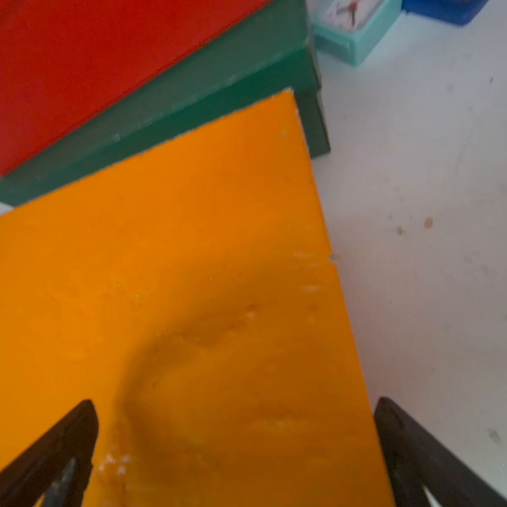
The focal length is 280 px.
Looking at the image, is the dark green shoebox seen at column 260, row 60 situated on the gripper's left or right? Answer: Right, no doubt.
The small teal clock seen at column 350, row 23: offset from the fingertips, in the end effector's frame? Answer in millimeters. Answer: Move the gripper 103mm to the right, 149mm up and 266mm forward.
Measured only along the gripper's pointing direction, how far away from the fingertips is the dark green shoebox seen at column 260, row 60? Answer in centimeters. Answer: 15.3cm ahead.
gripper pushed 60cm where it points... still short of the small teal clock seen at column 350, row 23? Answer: No
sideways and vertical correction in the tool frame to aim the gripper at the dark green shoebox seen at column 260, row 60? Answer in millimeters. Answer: Go 13mm to the right and 110mm up.
